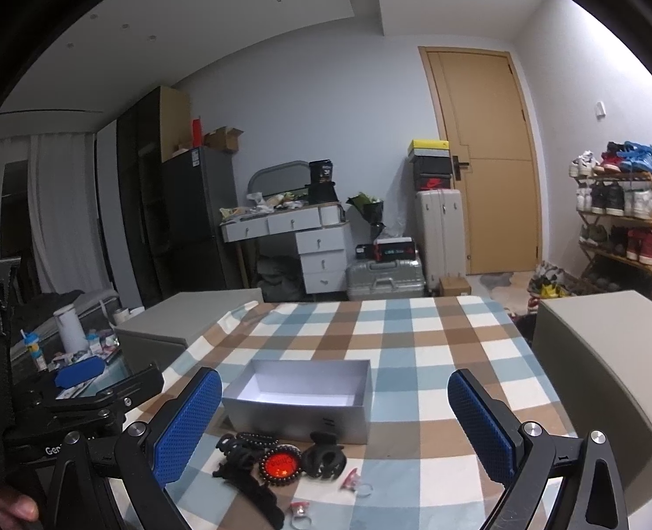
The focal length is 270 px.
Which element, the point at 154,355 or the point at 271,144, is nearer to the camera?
the point at 154,355

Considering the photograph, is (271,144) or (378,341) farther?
(271,144)

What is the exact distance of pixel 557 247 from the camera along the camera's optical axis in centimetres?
169.6

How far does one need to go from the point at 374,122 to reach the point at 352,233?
98.1cm

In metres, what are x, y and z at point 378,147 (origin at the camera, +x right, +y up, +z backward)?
(0.420, 0.982, -2.069)

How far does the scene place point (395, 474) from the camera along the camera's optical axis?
0.21 m

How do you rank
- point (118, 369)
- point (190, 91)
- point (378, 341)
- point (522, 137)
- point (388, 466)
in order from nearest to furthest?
point (388, 466), point (378, 341), point (118, 369), point (522, 137), point (190, 91)

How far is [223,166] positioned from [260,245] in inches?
32.28

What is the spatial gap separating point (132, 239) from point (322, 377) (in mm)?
2886

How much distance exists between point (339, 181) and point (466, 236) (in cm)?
117.1

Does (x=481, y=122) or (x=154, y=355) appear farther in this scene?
(x=481, y=122)

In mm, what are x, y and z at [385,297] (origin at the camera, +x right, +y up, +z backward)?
(352, -194, -1576)

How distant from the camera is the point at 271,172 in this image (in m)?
2.24

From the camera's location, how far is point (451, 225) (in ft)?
5.30

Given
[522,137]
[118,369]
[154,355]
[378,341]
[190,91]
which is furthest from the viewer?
[190,91]

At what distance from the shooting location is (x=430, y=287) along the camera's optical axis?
1.73m

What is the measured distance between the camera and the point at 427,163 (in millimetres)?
1663

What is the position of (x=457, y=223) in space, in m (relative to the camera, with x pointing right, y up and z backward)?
(0.844, 0.284, -1.606)

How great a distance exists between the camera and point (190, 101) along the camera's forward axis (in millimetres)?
2318

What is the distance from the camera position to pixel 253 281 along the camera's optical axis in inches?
87.95

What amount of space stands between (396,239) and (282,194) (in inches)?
39.23

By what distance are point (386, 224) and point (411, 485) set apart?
212.9 cm

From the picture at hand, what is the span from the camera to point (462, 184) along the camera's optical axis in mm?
1985
